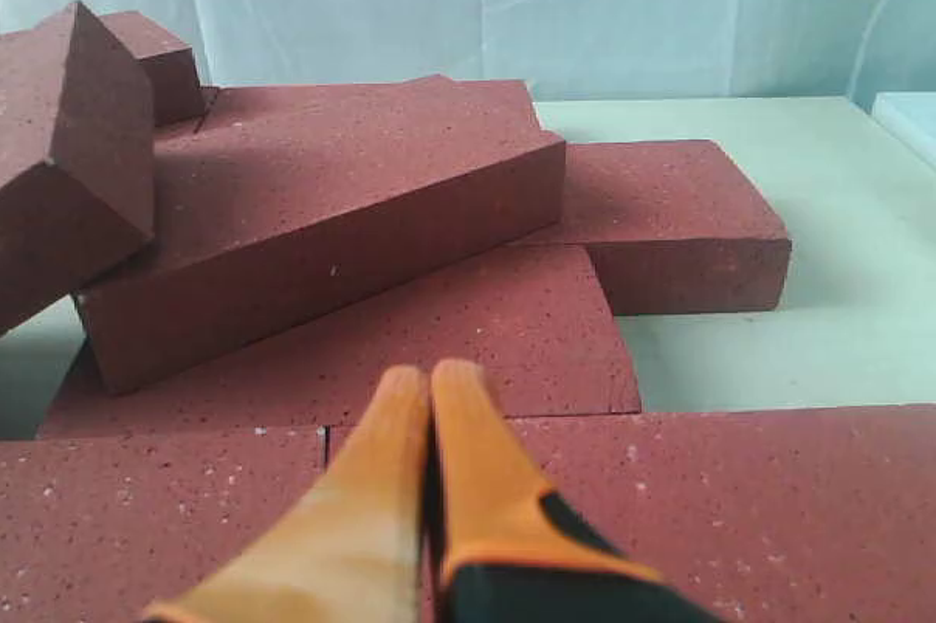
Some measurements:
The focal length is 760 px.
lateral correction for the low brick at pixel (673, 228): right
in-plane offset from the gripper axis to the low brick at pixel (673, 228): 130 mm right / 76 mm down
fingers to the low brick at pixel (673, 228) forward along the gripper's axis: 279 mm
